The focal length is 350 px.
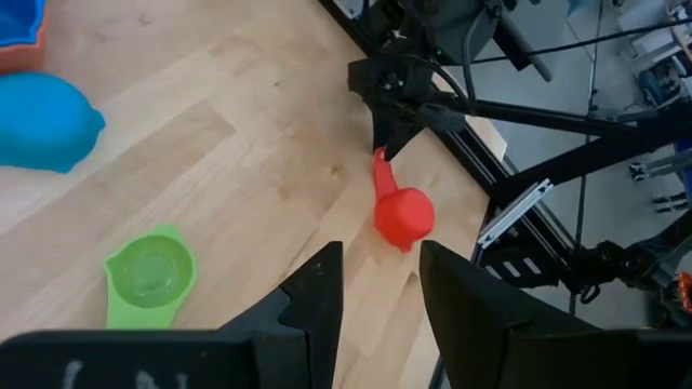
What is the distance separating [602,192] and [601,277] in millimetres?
3182

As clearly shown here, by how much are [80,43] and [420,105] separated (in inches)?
13.73

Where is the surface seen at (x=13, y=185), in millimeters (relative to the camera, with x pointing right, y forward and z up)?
(-252, 261, 10)

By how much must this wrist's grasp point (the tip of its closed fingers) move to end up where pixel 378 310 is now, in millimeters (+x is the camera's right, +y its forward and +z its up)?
(26, 306, -115)

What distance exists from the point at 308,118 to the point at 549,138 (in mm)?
3230

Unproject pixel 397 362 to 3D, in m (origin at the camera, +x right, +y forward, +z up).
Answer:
(0.056, 0.405, -0.191)

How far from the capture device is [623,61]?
506.6 centimetres

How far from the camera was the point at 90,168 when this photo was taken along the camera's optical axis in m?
0.293

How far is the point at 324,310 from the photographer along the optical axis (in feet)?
0.225

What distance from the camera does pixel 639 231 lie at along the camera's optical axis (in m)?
3.370

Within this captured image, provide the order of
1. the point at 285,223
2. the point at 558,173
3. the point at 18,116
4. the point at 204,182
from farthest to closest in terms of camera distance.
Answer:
1. the point at 558,173
2. the point at 285,223
3. the point at 204,182
4. the point at 18,116

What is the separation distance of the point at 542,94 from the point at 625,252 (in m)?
3.095

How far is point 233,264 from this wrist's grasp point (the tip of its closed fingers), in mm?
260

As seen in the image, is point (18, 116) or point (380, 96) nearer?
point (18, 116)

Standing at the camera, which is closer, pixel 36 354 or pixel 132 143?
pixel 36 354

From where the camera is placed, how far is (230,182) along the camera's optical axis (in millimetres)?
362

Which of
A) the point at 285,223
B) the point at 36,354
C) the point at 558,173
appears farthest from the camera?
the point at 558,173

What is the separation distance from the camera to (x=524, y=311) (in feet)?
0.204

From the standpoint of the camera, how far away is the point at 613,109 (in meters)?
4.172

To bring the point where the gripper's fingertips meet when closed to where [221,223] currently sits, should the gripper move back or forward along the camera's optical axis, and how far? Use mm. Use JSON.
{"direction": "forward", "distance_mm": 232}

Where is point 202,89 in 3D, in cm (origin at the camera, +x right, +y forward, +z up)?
(-15.9, 37.9, 11.9)

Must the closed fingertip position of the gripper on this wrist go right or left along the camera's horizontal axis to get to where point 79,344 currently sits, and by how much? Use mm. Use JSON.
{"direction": "left", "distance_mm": 37}

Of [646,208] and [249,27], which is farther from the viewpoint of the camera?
[646,208]

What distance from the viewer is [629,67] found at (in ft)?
16.606

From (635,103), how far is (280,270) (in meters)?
5.631

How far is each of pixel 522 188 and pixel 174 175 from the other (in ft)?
1.745

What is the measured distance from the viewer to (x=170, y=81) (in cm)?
36.0
